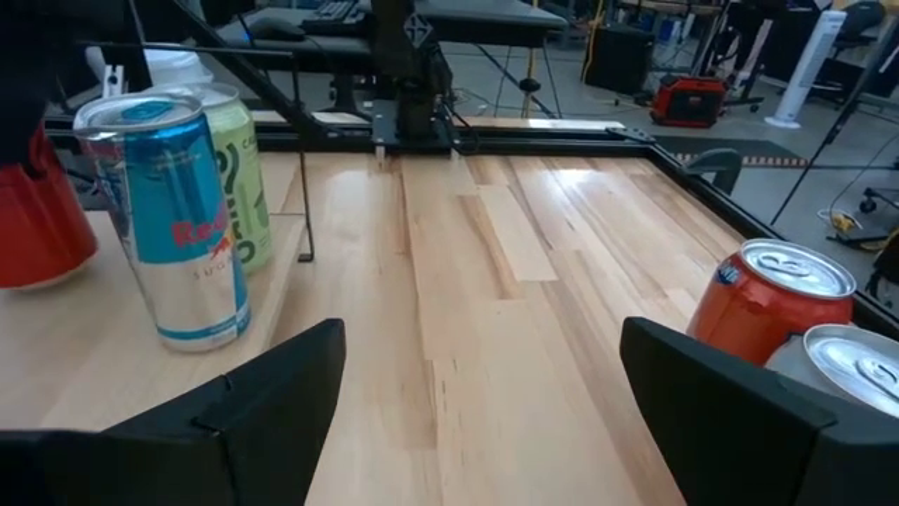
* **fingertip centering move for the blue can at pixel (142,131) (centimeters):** left by 14 and up by 4
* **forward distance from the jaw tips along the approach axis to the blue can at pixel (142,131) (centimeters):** 11
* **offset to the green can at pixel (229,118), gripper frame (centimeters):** left by 14, up by 4 and forward by 18
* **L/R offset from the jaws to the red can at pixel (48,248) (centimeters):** left by 26
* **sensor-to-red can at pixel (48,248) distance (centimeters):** 28
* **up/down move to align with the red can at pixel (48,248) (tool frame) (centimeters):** down by 4
